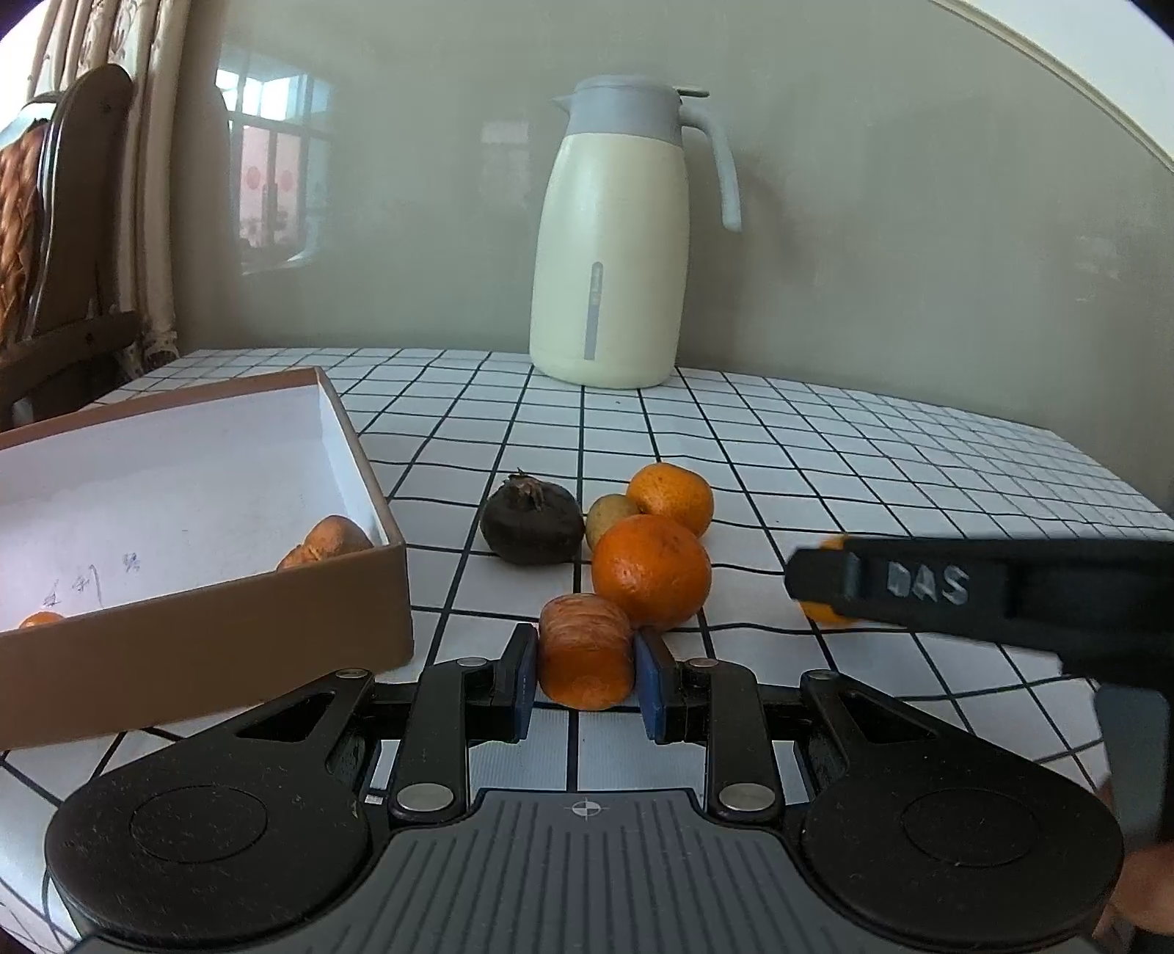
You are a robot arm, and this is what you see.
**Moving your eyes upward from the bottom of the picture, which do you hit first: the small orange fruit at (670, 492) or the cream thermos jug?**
The small orange fruit.

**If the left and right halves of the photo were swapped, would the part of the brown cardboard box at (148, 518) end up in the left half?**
No.

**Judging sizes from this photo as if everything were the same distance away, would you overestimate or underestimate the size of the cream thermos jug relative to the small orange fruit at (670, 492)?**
Underestimate.

